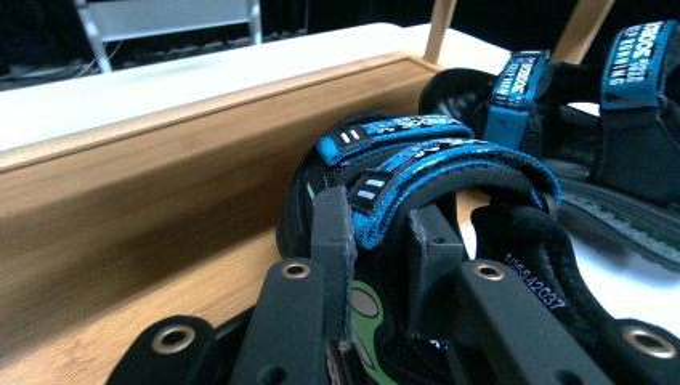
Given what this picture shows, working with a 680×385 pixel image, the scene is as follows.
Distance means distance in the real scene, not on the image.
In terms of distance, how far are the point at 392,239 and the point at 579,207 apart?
15.6cm

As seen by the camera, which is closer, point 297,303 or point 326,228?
point 297,303

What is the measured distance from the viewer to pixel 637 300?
0.196 m

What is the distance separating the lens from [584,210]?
7.39 inches

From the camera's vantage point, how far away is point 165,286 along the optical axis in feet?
0.572

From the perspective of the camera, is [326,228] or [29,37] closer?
[326,228]

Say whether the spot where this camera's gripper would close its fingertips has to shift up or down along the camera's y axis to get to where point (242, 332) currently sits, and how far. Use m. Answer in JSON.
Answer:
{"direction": "down", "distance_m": 0.019}

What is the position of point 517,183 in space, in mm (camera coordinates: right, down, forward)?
(48, -3, 95)

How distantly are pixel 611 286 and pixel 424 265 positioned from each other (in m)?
0.195

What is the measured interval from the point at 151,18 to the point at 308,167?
199.1 centimetres

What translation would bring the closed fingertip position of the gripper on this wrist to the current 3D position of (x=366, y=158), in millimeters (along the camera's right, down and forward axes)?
(0, -20, 12)

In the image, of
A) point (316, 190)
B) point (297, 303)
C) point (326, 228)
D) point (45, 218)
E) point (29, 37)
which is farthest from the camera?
point (29, 37)

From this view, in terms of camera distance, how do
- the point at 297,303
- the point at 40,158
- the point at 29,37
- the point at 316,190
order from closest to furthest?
1. the point at 297,303
2. the point at 316,190
3. the point at 40,158
4. the point at 29,37

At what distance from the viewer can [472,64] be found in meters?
0.438

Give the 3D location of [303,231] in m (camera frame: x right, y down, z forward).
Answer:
(-0.012, 0.013, 0.117)

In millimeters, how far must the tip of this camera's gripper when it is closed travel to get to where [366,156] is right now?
24

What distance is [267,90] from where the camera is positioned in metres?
0.332

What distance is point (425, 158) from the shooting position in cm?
9.1

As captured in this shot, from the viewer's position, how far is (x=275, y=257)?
0.193 meters

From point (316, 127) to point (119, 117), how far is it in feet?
0.561

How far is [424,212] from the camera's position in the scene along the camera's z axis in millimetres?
87

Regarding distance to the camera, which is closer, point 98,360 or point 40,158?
point 98,360

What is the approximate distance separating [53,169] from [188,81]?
0.558 ft

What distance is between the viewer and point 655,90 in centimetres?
14.7

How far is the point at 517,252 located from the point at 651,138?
12.6 cm

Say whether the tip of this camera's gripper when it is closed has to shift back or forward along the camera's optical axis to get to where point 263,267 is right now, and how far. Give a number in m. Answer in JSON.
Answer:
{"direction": "forward", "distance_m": 0.074}

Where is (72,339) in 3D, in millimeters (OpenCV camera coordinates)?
(-118, 64, 152)
